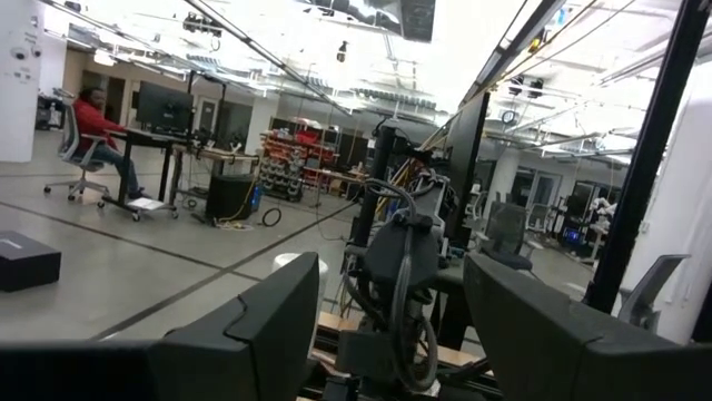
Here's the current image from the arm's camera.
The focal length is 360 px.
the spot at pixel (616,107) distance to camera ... 4.12 m
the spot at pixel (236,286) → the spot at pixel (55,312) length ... 0.93 m
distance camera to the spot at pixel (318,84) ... 4.63 m
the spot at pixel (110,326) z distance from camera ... 1.77 m
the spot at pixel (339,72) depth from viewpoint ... 4.55 m
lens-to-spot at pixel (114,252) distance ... 2.45 m
